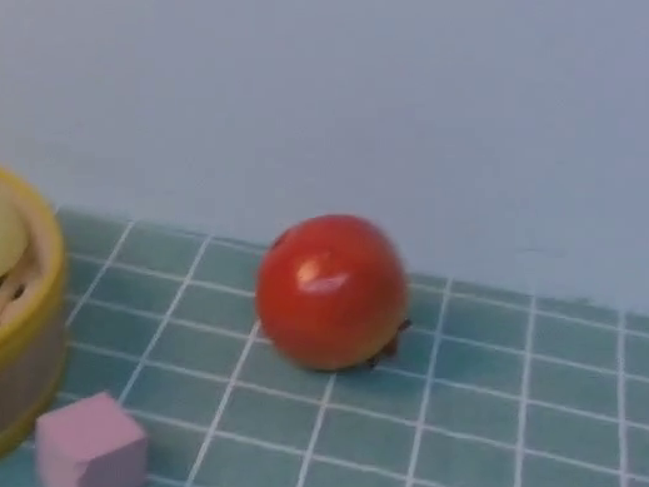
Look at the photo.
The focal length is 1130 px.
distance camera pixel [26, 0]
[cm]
approx. 61.6 centimetres

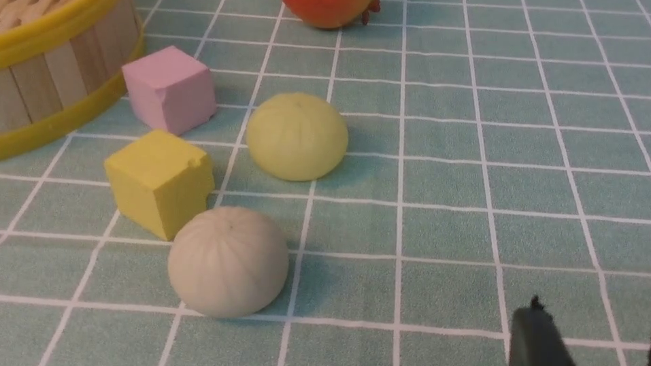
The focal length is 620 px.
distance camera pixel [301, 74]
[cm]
approx. 43.3 centimetres

